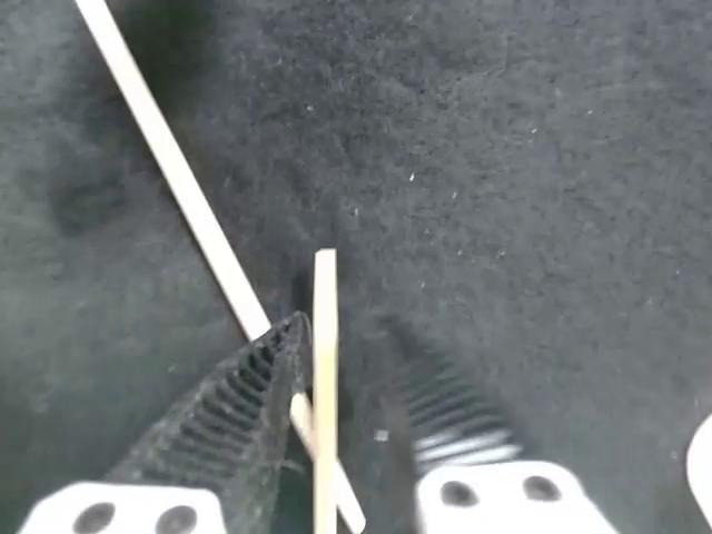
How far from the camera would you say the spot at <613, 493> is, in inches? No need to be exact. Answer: 6 inches.
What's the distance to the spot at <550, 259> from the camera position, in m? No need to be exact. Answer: 0.15 metres.
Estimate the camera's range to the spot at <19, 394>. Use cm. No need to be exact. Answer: 12 centimetres.
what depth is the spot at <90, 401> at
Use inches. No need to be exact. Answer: 5 inches.
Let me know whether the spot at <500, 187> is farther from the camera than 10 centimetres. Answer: Yes.
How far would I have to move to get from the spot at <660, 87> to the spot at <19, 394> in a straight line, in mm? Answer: 202 millimetres.
